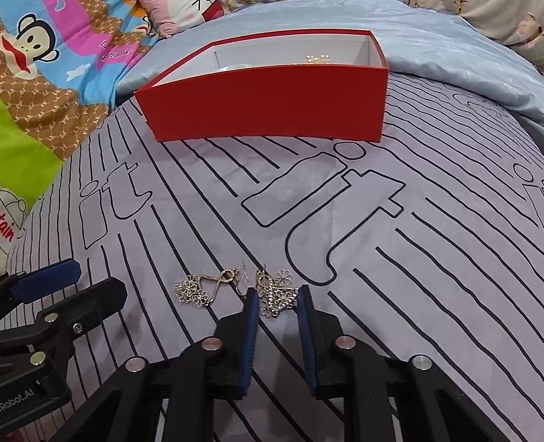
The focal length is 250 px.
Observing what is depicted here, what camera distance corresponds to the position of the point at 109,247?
0.558ft

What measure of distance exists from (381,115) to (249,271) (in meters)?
0.148

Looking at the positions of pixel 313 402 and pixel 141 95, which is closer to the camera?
pixel 313 402

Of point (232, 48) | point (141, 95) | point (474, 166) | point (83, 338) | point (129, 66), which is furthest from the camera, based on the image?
point (129, 66)

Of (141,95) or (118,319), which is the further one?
(141,95)

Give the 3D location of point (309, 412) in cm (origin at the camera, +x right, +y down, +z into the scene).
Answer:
(1.6, 8.6, 8.9)

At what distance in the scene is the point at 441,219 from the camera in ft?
0.441

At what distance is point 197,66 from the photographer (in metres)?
0.287

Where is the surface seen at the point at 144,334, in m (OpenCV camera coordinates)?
(-0.076, 0.066, 0.125)

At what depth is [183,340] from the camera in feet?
0.395

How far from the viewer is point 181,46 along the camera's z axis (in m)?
0.460

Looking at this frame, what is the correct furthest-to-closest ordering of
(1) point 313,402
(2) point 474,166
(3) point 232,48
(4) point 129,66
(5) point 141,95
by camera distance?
(4) point 129,66, (3) point 232,48, (5) point 141,95, (2) point 474,166, (1) point 313,402

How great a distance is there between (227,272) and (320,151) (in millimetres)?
114

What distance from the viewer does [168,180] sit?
0.660 ft

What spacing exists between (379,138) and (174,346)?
206 mm

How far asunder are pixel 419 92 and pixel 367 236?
228 millimetres

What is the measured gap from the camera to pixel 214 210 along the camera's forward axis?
17.1 centimetres

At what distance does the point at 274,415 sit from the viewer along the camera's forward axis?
9.0cm

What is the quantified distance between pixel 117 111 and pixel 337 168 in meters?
0.416

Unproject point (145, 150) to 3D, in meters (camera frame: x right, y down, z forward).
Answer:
(-0.138, -0.079, 0.245)

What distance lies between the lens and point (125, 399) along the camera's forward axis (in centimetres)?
4.7

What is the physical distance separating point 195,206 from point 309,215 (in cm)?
8.2
